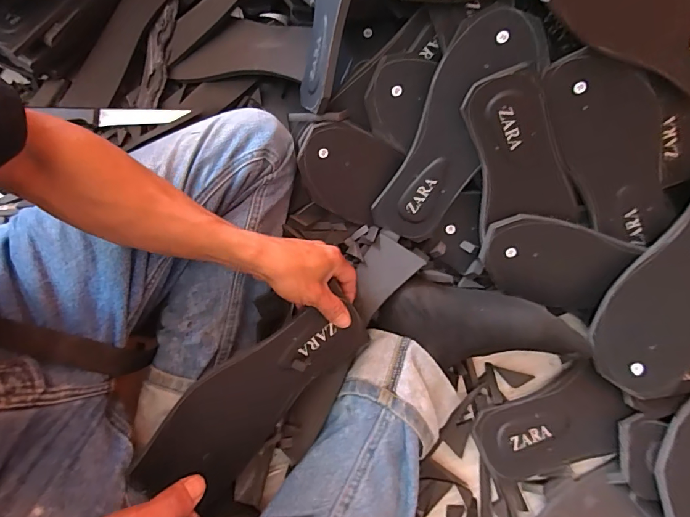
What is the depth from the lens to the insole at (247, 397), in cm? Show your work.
Edge pixels: (320, 315), (147, 498)
Real size parallel to the image plane: about 24.9 cm
Size in the image = sqrt((320 - 147)^2 + (498 - 315)^2) = 252 px
Focal length: about 400 px
Distance from the camera = focal length * real size / size in the image = 400 * 24.9 / 252 = 39.5 cm
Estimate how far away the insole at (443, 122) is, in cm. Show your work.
Edge pixels: (524, 12), (381, 227)
Real size parallel to the image plane: about 28.1 cm
Size in the image = sqrt((524 - 381)^2 + (227 - 12)^2) = 258 px
Distance from the camera = focal length * real size / size in the image = 400 * 28.1 / 258 = 43.6 cm
